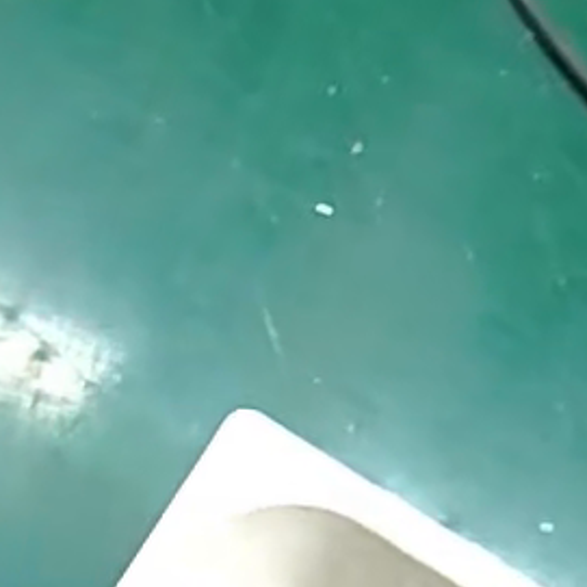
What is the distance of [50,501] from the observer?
16.90 inches

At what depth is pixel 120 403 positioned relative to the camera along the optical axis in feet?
1.439

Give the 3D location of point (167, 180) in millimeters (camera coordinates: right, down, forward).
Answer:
(-42, -38, 456)

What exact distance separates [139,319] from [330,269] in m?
0.064

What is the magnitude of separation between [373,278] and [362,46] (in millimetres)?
82

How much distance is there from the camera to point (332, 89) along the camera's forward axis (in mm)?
463

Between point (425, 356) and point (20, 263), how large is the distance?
136mm

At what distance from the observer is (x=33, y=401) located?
439 mm

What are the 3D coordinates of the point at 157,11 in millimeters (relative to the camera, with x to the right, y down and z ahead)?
(-48, -99, 476)

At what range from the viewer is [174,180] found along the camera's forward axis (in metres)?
0.456

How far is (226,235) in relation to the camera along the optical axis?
0.452m

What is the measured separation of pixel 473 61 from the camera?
462 mm

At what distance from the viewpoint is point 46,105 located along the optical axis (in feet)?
1.515

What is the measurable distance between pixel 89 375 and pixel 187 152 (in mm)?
81

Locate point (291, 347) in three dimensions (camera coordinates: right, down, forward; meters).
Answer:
(-0.001, 0.017, 0.444)

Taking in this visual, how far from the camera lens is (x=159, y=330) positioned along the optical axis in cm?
44.6

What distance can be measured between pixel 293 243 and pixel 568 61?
0.374ft

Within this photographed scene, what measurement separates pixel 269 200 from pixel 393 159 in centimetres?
4.3
